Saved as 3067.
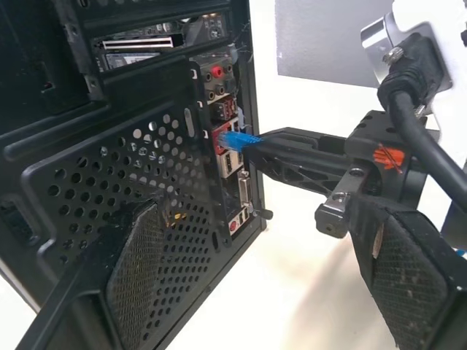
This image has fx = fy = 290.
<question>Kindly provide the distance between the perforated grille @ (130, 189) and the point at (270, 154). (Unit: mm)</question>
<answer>80</answer>
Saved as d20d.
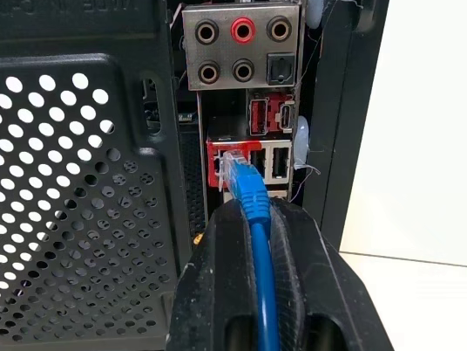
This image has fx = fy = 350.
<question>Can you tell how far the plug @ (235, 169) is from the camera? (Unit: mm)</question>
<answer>111</answer>
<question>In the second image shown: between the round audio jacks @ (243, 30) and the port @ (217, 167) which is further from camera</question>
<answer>port</answer>
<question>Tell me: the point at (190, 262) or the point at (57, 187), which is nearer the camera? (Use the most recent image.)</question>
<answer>point at (190, 262)</answer>
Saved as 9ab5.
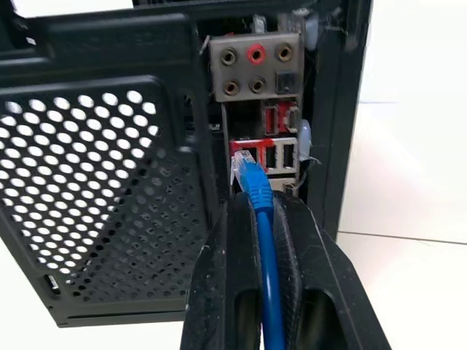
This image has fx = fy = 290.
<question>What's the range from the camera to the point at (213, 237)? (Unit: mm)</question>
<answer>71</answer>
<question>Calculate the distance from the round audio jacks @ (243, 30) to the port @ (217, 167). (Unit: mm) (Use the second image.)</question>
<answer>48</answer>
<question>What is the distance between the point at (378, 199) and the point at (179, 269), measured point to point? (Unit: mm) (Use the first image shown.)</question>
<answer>150</answer>
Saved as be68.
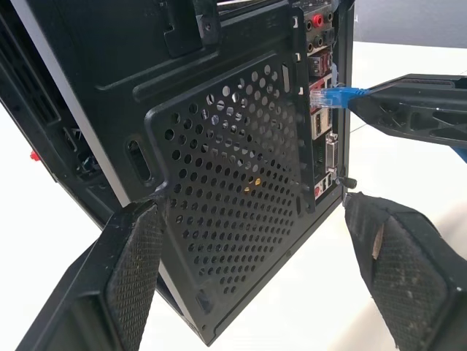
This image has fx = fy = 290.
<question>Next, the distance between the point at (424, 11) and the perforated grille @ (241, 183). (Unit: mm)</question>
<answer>683</answer>
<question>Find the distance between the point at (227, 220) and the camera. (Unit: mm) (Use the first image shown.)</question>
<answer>229</answer>
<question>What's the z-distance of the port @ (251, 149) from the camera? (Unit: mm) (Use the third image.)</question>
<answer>138</answer>
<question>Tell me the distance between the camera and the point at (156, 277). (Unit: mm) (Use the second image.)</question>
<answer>153</answer>
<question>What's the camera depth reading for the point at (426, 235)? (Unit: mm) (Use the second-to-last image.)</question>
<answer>263</answer>
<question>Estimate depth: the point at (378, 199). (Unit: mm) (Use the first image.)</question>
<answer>85</answer>
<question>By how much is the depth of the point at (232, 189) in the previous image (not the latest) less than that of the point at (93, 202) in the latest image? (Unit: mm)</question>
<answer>197</answer>
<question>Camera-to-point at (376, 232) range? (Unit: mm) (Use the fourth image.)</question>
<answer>79</answer>
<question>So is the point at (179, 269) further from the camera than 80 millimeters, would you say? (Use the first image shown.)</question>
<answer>Yes</answer>
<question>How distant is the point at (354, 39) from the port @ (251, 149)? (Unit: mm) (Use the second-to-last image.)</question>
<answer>62</answer>
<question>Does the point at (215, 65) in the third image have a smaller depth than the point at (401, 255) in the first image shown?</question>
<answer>No</answer>
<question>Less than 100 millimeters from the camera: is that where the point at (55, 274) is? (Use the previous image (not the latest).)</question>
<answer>No</answer>
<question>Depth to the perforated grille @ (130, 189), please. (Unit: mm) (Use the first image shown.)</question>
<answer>149</answer>
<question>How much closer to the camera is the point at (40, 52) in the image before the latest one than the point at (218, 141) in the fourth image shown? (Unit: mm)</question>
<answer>34</answer>
